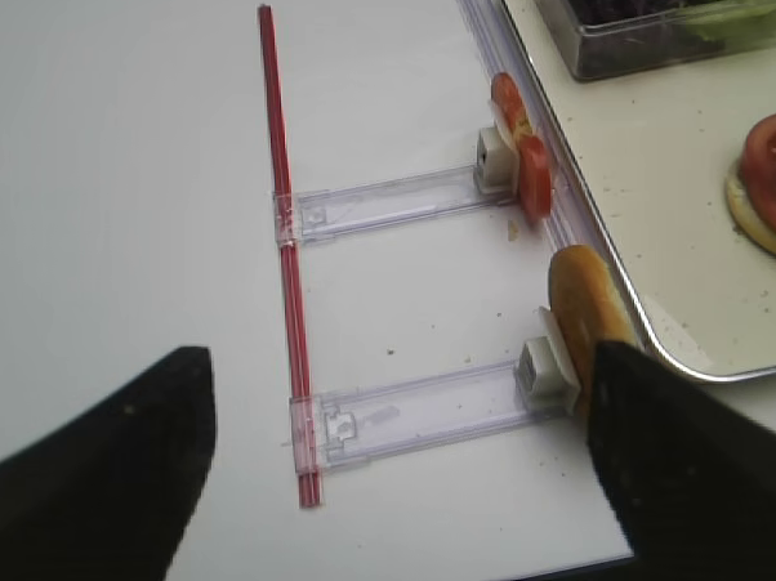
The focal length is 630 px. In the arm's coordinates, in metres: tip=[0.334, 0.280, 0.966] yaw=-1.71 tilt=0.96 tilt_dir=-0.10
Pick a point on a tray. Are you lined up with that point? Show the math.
Tray: pixel (722, 313)
Where the gripper would land if it went straight down: (419, 549)
Error right in the picture ≈ 0.168 m
Error up in the picture ≈ 0.114 m
Picture right, in the arm's axes = (cos(yaw), sin(yaw)) = (cos(-1.71), sin(-1.71)) = (-0.139, -0.990)
Picture up, in the arm's axes = (-sin(yaw), cos(yaw)) = (0.990, -0.139)
Move = error right * picture right + error up * picture up = 0.168 * (-0.139, -0.990) + 0.114 * (0.990, -0.139) = (0.090, -0.182) m
New position = tip + move = (0.334, 0.280) + (0.090, -0.182) = (0.424, 0.098) m
Length of the move = sqrt(0.090^2 + (-0.182)^2) = 0.203 m
Lined up (within 0.02 m)? 0.203 >= 0.02, so no
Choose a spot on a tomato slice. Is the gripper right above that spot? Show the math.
Tomato slice: pixel (767, 146)
Where the gripper would land if it went straight down: (419, 549)
Error right in the picture ≈ 0.208 m
Error up in the picture ≈ 0.207 m
Picture right, in the arm's axes = (cos(yaw), sin(yaw)) = (cos(-1.71), sin(-1.71)) = (-0.139, -0.990)
Picture up, in the arm's axes = (-sin(yaw), cos(yaw)) = (0.990, -0.139)
Move = error right * picture right + error up * picture up = 0.208 * (-0.139, -0.990) + 0.207 * (0.990, -0.139) = (0.176, -0.235) m
New position = tip + move = (0.334, 0.280) + (0.176, -0.235) = (0.510, 0.045) m
Length of the move = sqrt(0.176^2 + (-0.235)^2) = 0.294 m
Lined up (within 0.02 m)? 0.294 >= 0.02, so no
